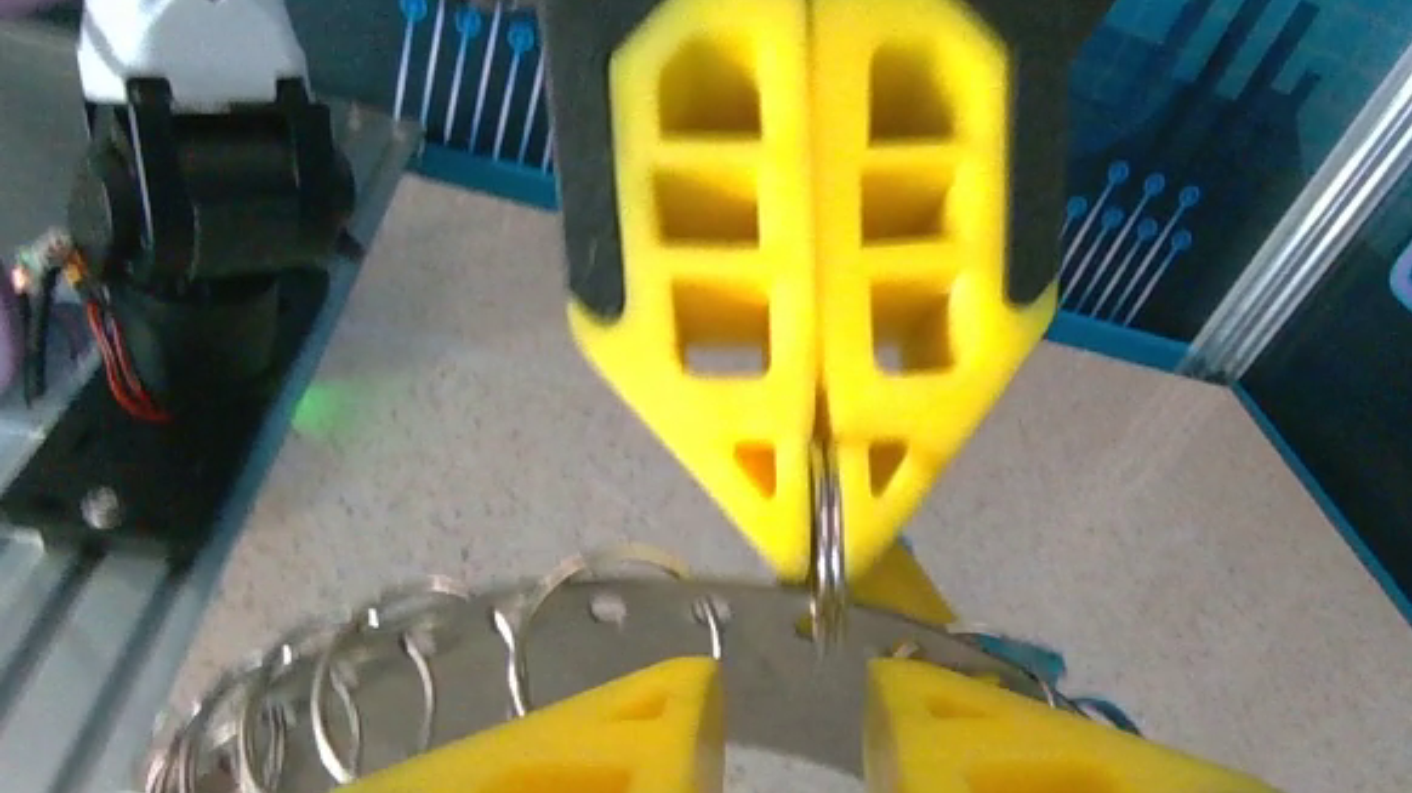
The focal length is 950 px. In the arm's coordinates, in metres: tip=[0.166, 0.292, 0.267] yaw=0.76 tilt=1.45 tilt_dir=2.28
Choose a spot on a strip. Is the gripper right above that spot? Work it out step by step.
Strip: pixel (610, 646)
Spot straight below the gripper: below the picture
Error right in the picture ≈ -0.016 m
Error up in the picture ≈ 0.014 m
Picture right, in the arm's axes = (cos(yaw), sin(yaw)) = (cos(0.76), sin(0.76)) = (0.725, 0.689)
Picture up, in the arm's axes = (-sin(yaw), cos(yaw)) = (-0.689, 0.725)
Move = error right · picture right + error up · picture up = -0.016 · (0.725, 0.689) + 0.014 · (-0.689, 0.725) = (-0.021, -0.001) m
Goal = tip + move = (0.166, 0.292) + (-0.021, -0.001) = (0.145, 0.291) m
Length of the move = √((-0.021)² + (-0.001)²) = 0.021 m
Lined up (within 0.02 m)? 0.021 ≥ 0.02, so no
